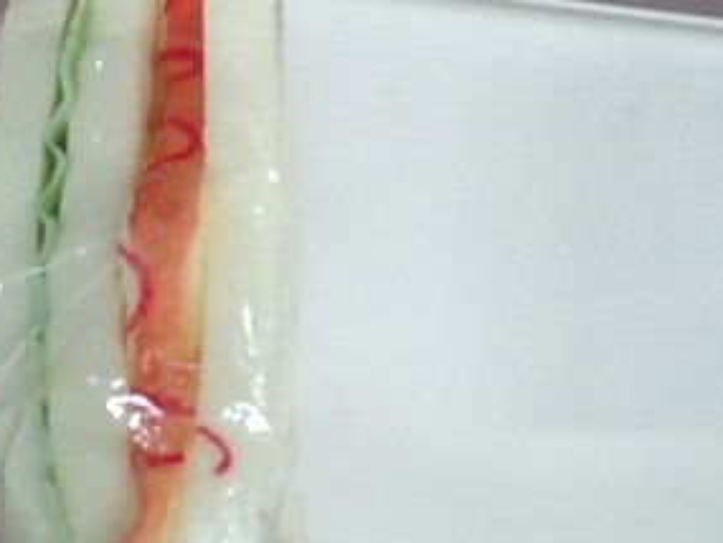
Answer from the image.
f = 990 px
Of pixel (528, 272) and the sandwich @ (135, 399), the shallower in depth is the sandwich @ (135, 399).
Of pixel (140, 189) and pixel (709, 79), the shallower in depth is pixel (140, 189).
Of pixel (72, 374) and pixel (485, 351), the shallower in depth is pixel (72, 374).
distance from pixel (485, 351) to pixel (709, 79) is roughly 5.5 inches
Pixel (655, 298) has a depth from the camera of 16.9 inches.
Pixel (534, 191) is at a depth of 16.1 inches.
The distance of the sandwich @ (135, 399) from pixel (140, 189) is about 1.2 inches.
